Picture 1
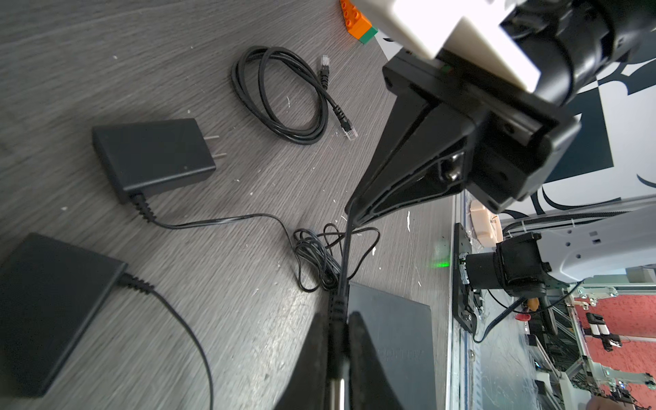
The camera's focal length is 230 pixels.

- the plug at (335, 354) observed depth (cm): 7.4
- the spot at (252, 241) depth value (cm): 18.1
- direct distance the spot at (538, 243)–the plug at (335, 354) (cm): 43.2
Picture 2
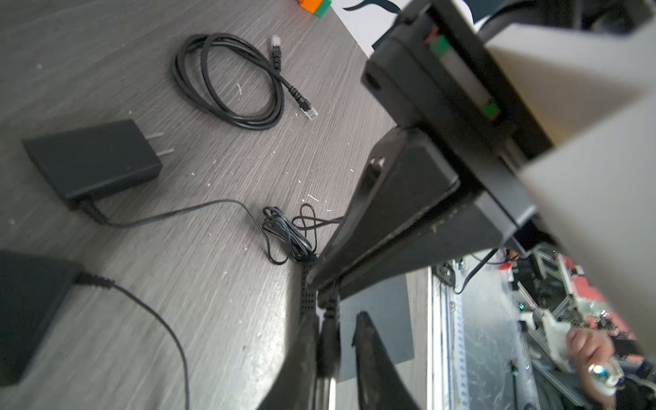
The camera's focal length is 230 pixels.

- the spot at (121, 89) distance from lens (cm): 17.3
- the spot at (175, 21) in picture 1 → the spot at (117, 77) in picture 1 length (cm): 7.0
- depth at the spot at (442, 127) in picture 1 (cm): 11.5
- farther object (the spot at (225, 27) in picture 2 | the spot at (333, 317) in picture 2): spot at (225, 27) in picture 2
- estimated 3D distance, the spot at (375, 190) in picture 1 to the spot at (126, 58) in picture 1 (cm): 18.2
